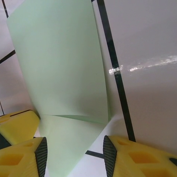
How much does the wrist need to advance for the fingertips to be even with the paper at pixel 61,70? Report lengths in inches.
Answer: ~1.5 in
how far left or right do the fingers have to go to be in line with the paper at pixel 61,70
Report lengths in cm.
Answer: left: 1.0 cm
